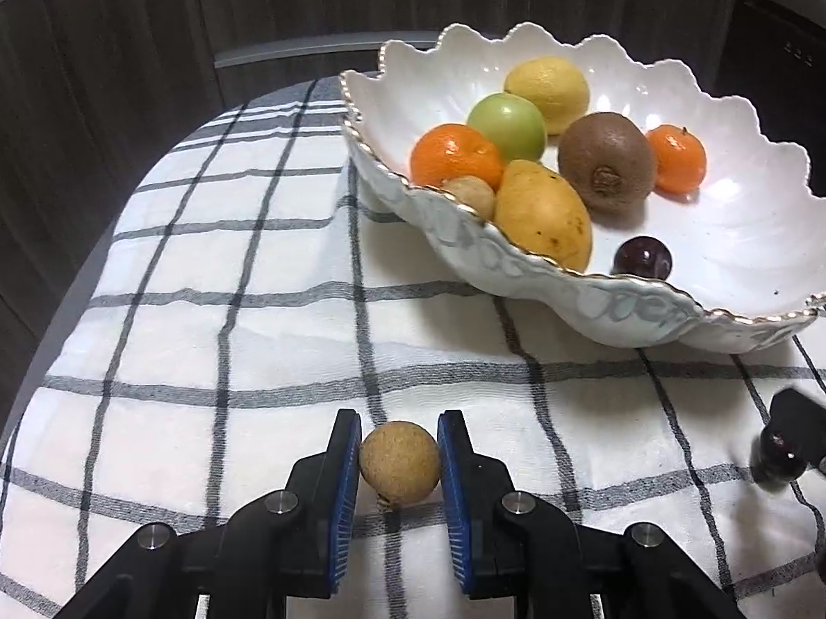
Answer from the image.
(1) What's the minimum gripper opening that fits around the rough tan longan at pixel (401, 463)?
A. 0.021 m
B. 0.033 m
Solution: A
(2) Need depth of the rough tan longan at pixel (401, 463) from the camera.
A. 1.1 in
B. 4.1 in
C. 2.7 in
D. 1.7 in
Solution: B
